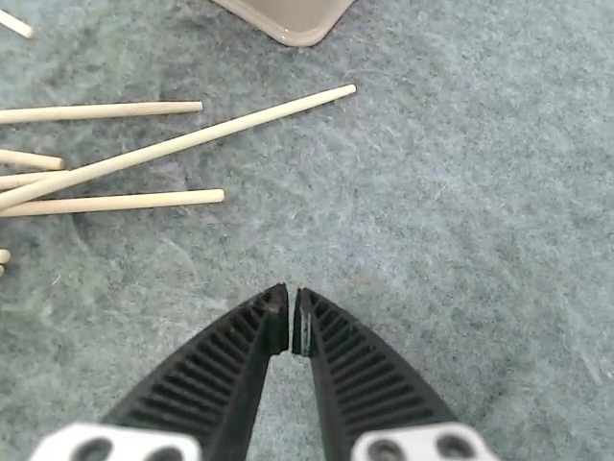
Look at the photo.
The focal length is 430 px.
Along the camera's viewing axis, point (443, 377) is 182 millimeters out.
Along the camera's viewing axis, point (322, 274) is 189 millimeters out.
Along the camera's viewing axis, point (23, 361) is 165 millimeters out.
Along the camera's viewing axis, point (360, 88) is 221 millimeters out.
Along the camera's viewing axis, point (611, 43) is 250 millimeters out.
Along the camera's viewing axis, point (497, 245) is 203 millimeters out.
